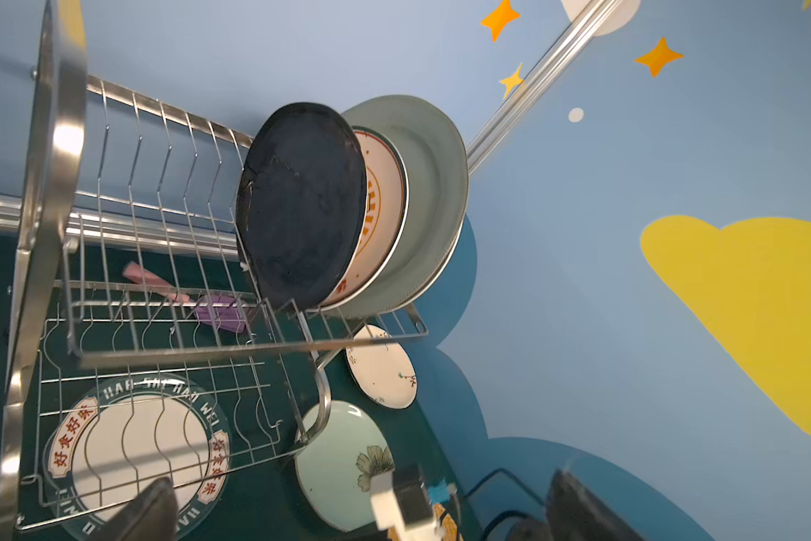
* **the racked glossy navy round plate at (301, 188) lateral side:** Left.
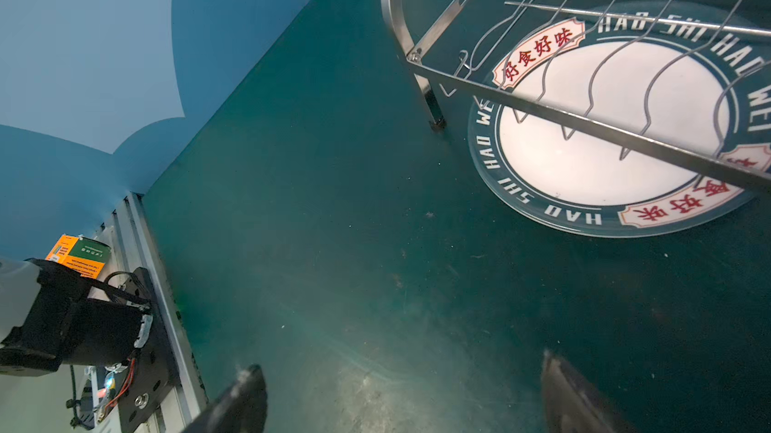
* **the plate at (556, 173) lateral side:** Right.
